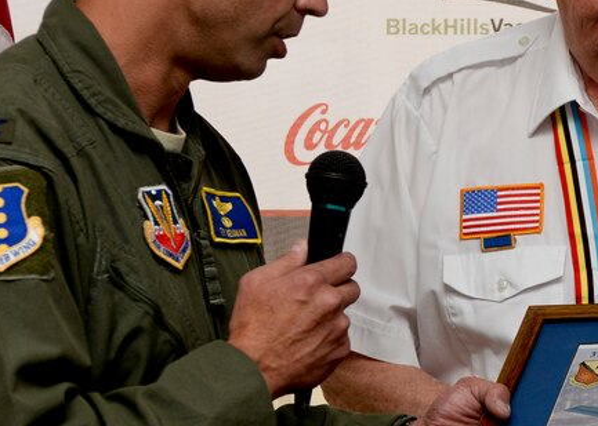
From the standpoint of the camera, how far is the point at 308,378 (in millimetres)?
1536

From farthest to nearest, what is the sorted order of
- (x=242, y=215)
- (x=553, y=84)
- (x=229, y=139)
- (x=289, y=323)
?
(x=229, y=139) → (x=553, y=84) → (x=242, y=215) → (x=289, y=323)

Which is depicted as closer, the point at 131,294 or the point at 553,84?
the point at 131,294

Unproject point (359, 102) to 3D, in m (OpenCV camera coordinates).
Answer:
(0.14, -0.26, 3.30)

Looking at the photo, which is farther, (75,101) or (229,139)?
(229,139)

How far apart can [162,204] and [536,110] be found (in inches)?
31.3

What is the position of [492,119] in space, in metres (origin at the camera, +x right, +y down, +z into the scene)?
(0.31, -0.15, 2.21)

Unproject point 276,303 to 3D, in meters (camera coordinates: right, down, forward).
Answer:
(-0.02, 0.10, 1.52)

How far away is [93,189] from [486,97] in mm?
899

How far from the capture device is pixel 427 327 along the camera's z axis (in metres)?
2.17

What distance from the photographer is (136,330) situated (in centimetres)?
152

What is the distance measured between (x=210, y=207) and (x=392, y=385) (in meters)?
0.50

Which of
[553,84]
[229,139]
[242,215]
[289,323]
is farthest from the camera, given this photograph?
[229,139]

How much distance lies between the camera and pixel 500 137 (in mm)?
2187

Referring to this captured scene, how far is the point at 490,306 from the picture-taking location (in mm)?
2098

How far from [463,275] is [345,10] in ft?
4.26

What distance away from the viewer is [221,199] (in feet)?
5.95

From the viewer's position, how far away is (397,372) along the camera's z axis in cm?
213

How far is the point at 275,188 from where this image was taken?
332 cm

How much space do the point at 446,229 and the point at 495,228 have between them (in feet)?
0.26

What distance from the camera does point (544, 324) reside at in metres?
1.70

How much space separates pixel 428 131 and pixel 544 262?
290mm

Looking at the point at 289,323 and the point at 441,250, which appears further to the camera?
the point at 441,250
